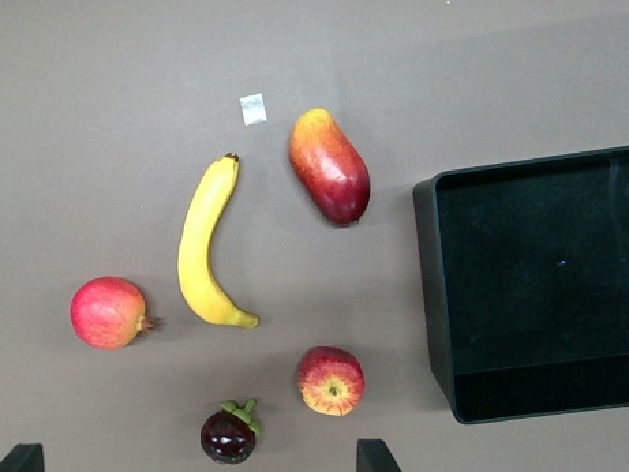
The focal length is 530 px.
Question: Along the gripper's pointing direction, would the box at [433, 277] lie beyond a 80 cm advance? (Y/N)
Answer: N

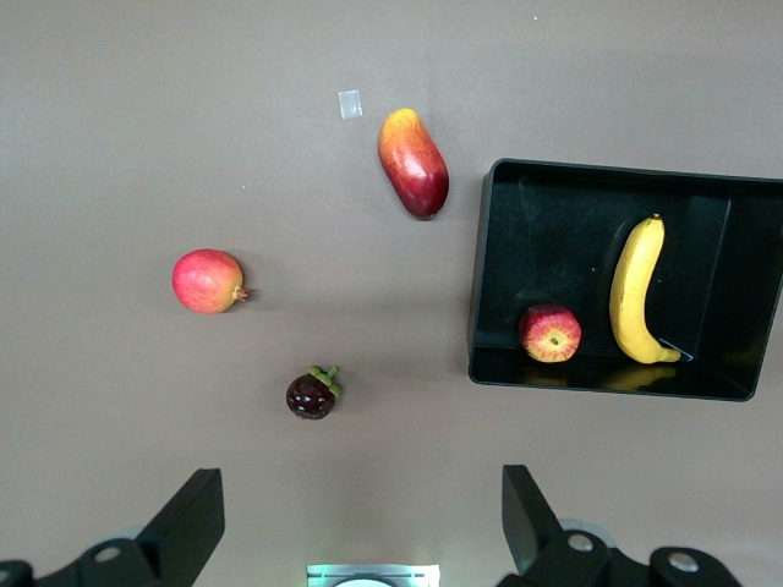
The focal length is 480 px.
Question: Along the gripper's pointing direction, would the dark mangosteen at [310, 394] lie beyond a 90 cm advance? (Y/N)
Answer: N

